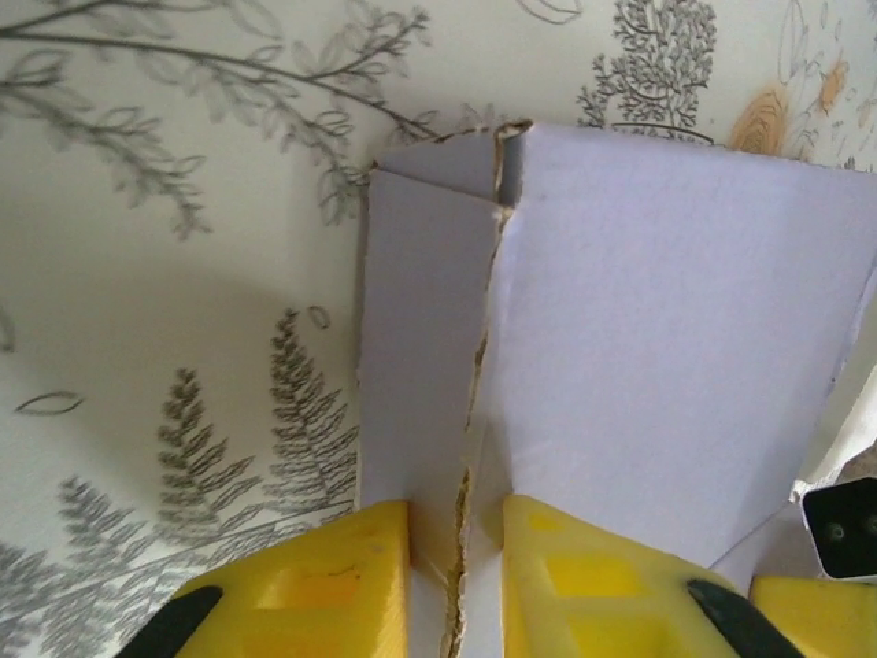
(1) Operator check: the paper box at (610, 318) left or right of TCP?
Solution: right
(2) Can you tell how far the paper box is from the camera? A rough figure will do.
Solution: roughly 10 cm
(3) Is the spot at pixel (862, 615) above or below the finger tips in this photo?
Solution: below
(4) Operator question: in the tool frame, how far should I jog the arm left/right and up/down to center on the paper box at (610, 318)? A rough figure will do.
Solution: 3 cm right and 3 cm up
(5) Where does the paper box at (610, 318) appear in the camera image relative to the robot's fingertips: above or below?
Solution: above
